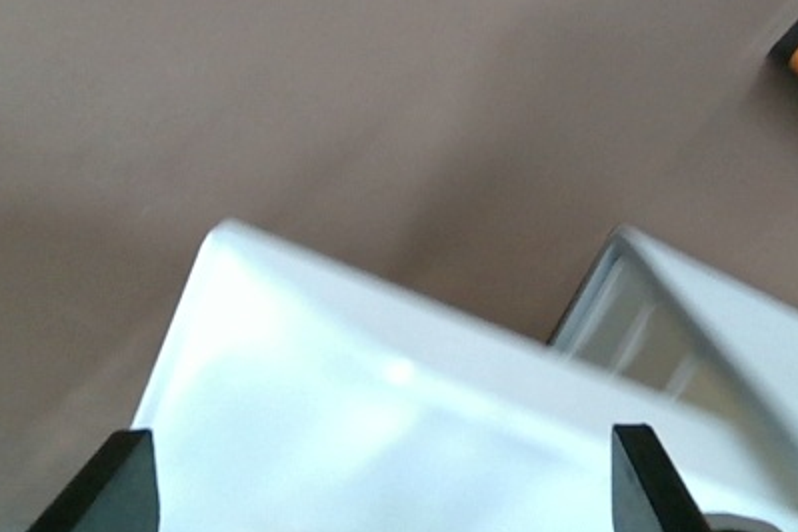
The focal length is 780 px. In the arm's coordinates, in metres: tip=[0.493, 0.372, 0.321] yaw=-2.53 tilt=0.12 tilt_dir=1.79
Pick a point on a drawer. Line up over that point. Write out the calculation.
Drawer: pixel (393, 457)
Spot straight below the gripper: (436, 134)
Offset right in the image: about -0.008 m
Offset up in the image: about -0.063 m
Image right, in the arm's axes = (cos(yaw), sin(yaw)) = (cos(-2.53), sin(-2.53)) = (-0.819, -0.574)
Image up, in the arm's axes = (-sin(yaw), cos(yaw)) = (0.574, -0.819)
Move = offset right * image right + offset up * image up = -0.008 * (-0.819, -0.574) + (-0.063) * (0.574, -0.819) = (-0.030, 0.056) m
Goal = tip + move = (0.493, 0.372) + (-0.030, 0.056) = (0.463, 0.428) m
Distance to move = sqrt((-0.030)^2 + 0.056^2) = 0.064 m
Already lined up (within 0.02 m)? 0.064 >= 0.02, so no
